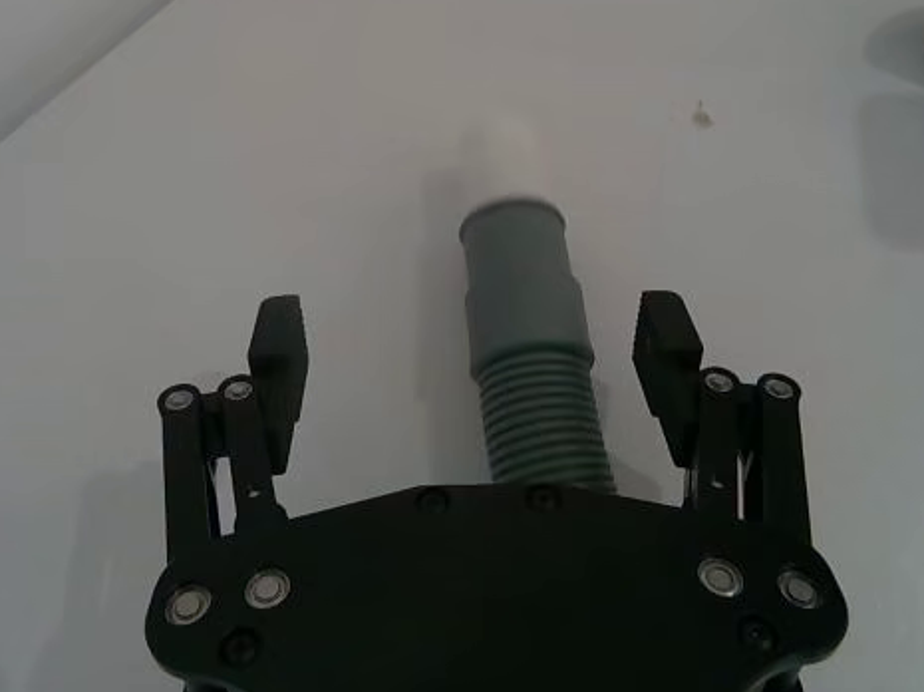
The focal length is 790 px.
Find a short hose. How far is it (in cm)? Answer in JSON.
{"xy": [535, 396], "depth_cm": 14.4}
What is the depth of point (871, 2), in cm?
23.8
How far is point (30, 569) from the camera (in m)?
0.138
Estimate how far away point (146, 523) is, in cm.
14.3
